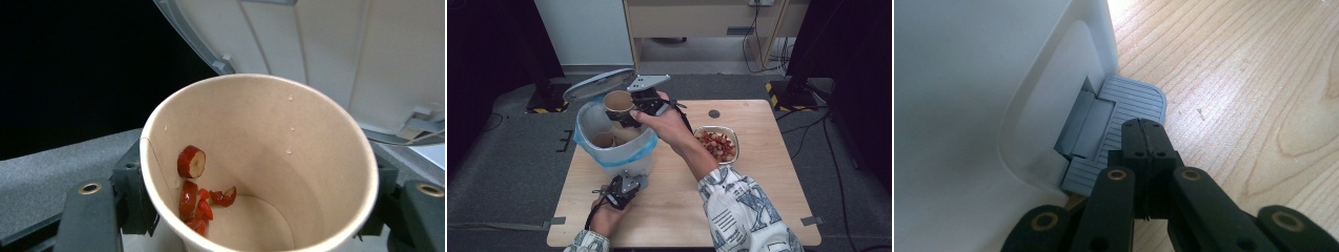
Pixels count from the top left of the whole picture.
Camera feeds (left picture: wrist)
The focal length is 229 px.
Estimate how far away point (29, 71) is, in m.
0.785
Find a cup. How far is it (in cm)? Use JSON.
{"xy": [293, 158], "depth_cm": 11.7}
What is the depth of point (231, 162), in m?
0.145
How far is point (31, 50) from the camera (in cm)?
75.0
